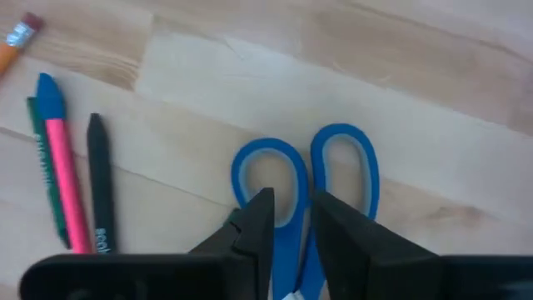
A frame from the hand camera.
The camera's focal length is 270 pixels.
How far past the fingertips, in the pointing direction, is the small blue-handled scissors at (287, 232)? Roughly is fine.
Roughly 1 in.
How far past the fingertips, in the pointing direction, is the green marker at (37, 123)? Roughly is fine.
Roughly 2 in.
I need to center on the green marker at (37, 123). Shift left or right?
Pretty sure it's left.
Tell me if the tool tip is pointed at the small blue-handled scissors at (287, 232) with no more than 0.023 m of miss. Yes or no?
No
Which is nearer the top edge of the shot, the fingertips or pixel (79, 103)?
Pixel (79, 103) is nearer the top of the shot than the fingertips.
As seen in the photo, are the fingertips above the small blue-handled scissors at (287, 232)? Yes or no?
Yes.
